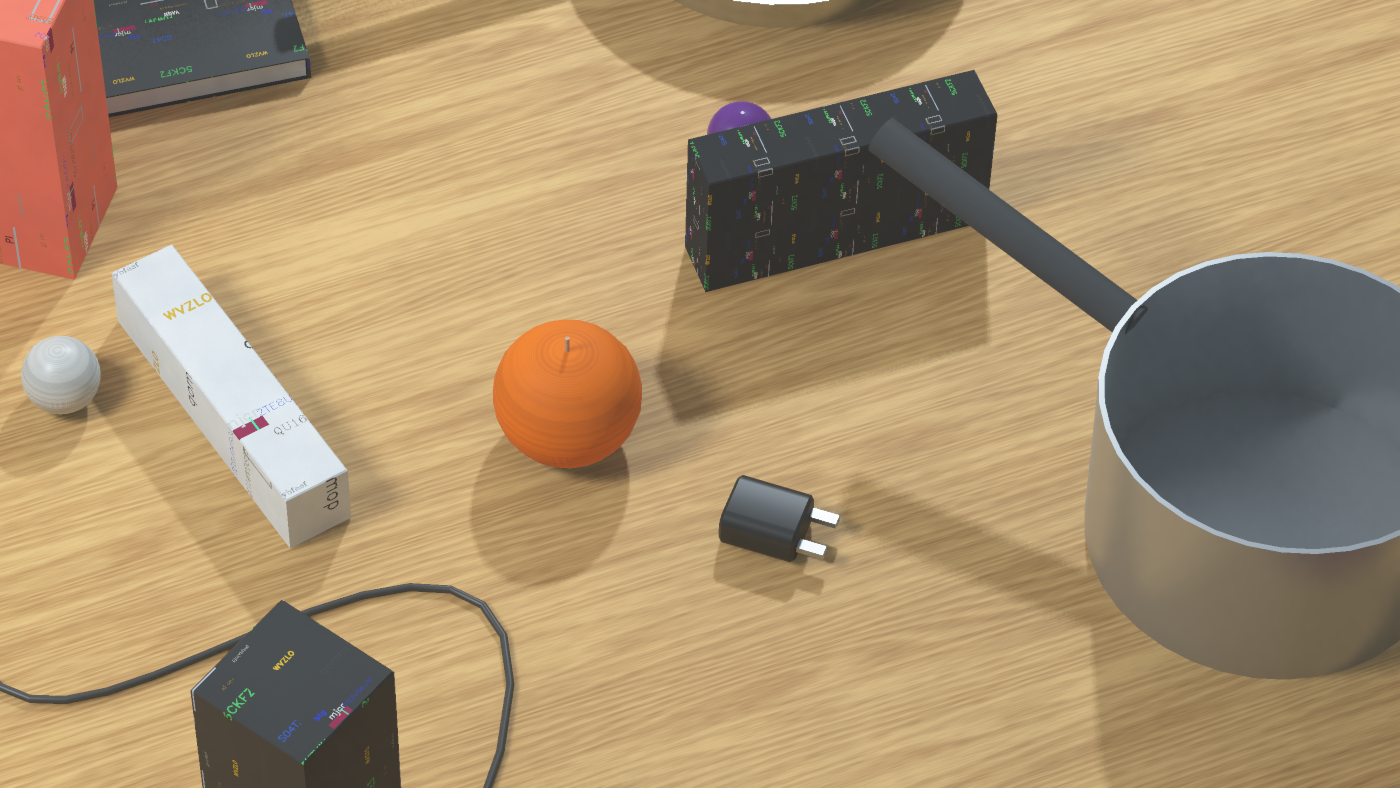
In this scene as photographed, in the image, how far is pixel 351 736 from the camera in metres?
2.005

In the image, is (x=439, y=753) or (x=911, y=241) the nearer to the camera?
(x=439, y=753)

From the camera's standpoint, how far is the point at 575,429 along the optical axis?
2303 millimetres

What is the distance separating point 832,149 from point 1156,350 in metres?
0.210

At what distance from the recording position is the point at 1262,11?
8.457 ft

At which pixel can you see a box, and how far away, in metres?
(232, 396), 2.324 metres

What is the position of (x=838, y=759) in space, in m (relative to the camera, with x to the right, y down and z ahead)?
(0.072, 0.189, 2.238)

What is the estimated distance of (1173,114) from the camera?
8.282ft

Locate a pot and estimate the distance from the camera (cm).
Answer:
(1229, 442), 236.8 cm

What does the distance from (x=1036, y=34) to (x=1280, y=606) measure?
478 millimetres

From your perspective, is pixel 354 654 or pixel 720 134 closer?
pixel 354 654

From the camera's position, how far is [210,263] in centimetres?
243.8

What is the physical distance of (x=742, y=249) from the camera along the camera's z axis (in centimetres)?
241.3

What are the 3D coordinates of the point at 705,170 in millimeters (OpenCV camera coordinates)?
(3, -122, 2367)

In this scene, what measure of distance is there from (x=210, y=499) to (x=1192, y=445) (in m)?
0.534

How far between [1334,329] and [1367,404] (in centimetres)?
5.3

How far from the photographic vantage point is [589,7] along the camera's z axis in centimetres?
256.8

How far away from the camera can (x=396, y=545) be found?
7.605 feet

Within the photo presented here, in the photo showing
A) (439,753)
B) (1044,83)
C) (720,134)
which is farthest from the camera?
(1044,83)
